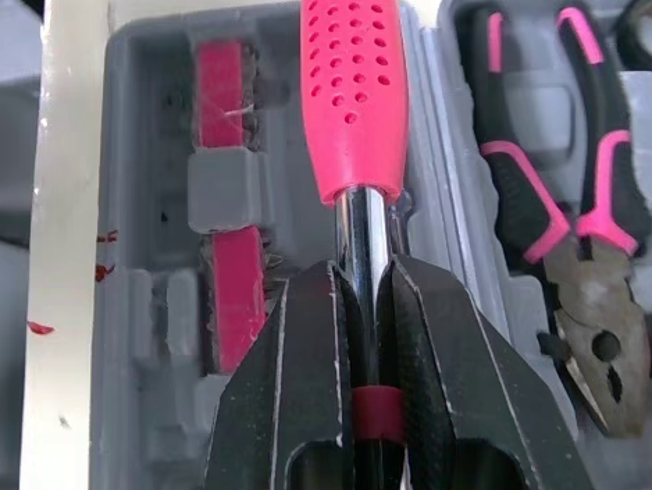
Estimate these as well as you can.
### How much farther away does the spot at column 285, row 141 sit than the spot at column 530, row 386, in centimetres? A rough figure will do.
About 14 centimetres

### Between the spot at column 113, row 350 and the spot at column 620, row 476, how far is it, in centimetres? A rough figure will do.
About 16 centimetres

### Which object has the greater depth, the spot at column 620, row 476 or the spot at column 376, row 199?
The spot at column 620, row 476

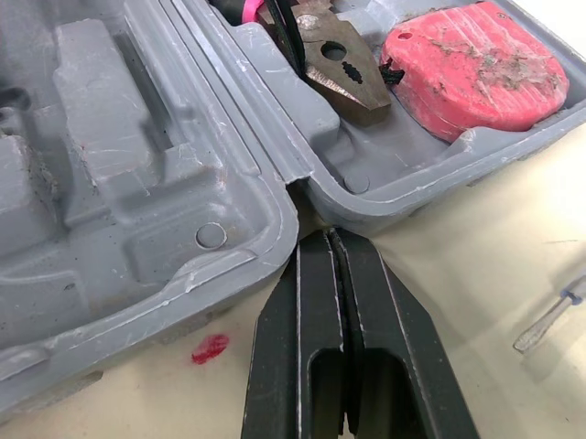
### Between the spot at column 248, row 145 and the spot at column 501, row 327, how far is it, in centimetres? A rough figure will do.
About 9 centimetres

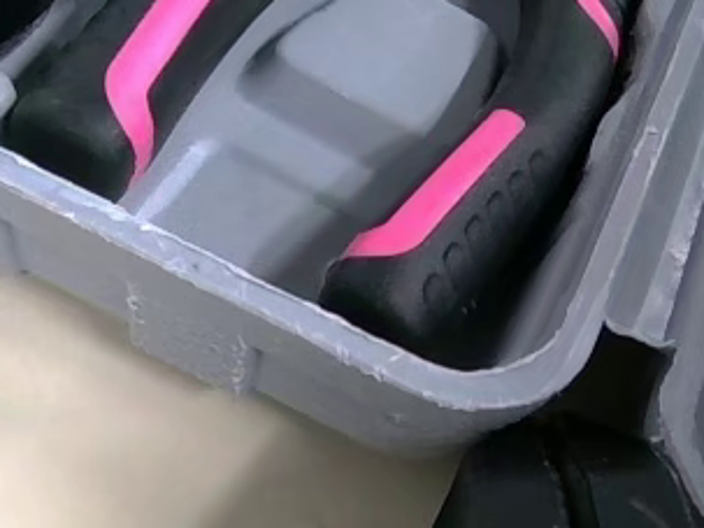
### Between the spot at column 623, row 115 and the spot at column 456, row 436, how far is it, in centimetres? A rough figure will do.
About 4 centimetres

